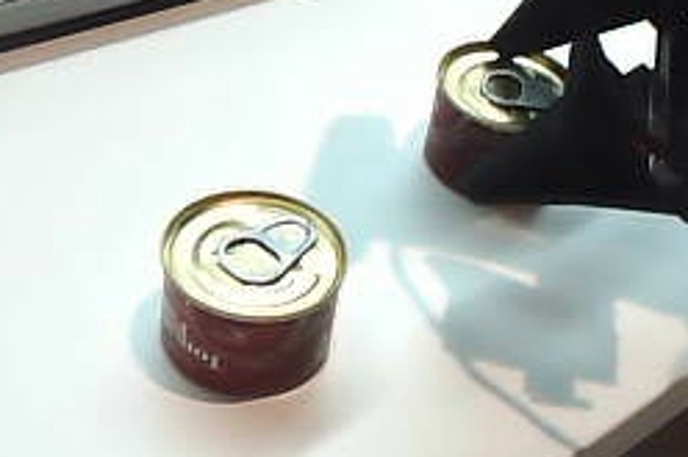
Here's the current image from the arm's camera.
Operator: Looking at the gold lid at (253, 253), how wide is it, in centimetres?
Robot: 5.3 cm wide.
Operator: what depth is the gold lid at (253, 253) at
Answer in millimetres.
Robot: Maybe 372 mm.
